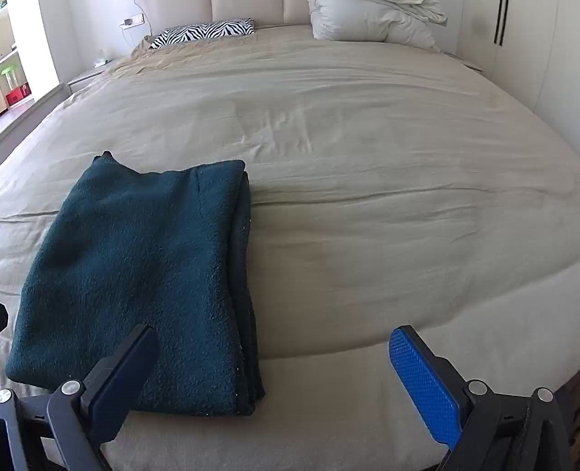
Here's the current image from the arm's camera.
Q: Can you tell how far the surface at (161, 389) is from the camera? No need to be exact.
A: It's roughly 16 cm from the lens.
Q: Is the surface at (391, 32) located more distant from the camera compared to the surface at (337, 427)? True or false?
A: True.
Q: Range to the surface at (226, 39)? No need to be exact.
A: Estimated at 120 cm.
